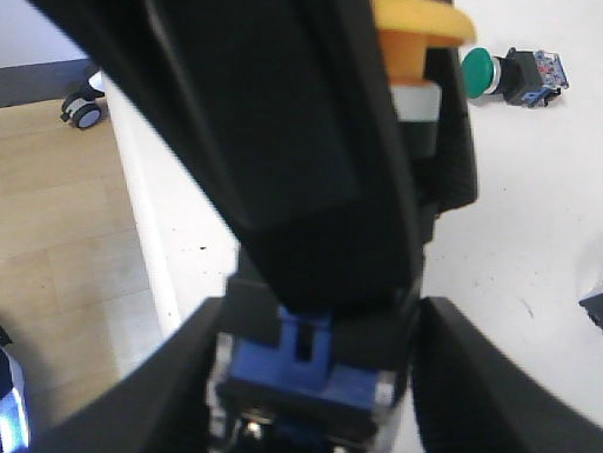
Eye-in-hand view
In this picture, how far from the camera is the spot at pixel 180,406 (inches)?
Approximately 3.0 in.
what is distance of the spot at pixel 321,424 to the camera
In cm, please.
Approximately 9.1 cm.
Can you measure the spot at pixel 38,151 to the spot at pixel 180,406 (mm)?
Approximately 1076 mm.
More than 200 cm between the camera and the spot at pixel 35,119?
No.
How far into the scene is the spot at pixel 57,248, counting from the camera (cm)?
Approximately 100.2 cm.
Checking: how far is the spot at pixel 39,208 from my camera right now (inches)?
Approximately 40.0 in.
